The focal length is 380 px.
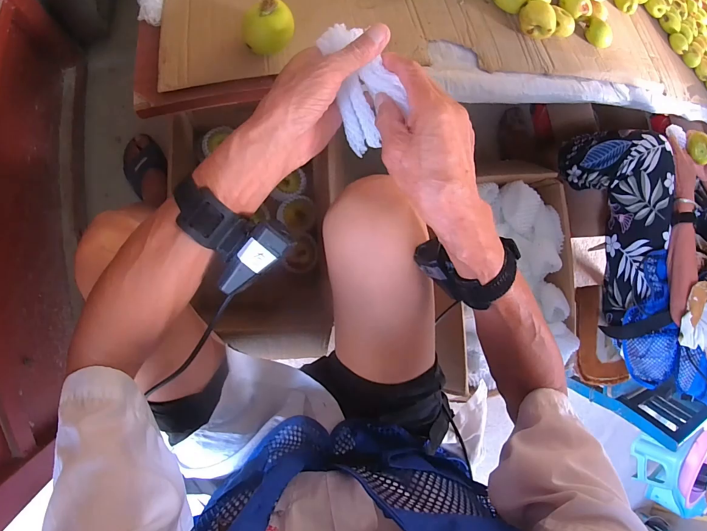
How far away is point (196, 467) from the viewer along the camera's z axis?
1.362ft

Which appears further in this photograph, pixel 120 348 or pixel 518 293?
pixel 518 293

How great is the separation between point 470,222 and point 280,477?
252 mm

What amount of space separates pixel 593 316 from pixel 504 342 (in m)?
0.535

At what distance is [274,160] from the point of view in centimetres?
26.9

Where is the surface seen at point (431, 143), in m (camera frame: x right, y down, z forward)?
(0.059, -0.090, 0.265)

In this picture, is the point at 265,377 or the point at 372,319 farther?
the point at 265,377

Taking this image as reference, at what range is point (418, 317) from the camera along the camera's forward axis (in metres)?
0.395

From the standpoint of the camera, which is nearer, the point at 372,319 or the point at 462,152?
the point at 462,152

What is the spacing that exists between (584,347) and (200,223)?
829 mm

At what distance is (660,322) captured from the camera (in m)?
0.537

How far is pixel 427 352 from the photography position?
0.427 m

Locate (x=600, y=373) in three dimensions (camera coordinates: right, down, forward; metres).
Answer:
(0.573, 0.253, 0.702)

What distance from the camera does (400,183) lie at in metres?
0.289

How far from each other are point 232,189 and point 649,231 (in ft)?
2.262

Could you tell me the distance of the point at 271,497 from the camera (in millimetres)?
228

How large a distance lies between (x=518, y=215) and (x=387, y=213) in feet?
1.228

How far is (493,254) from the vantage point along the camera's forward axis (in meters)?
0.299

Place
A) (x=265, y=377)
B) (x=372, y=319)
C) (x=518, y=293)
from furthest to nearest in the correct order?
(x=265, y=377) → (x=372, y=319) → (x=518, y=293)

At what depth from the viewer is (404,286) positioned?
1.207 ft

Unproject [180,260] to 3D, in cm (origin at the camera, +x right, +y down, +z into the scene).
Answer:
(-13.1, -0.3, 26.3)

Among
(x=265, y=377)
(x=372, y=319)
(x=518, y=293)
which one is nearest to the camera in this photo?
(x=518, y=293)

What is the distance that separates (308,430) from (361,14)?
0.540 metres
